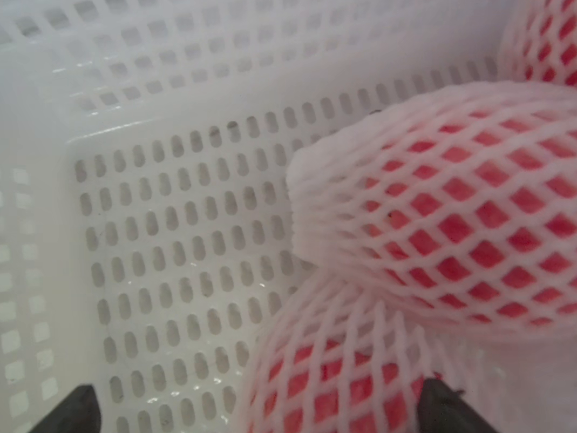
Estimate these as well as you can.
whats the distance gripper tips -> the white lattice basket located at [45, 71]
around 12.8 cm

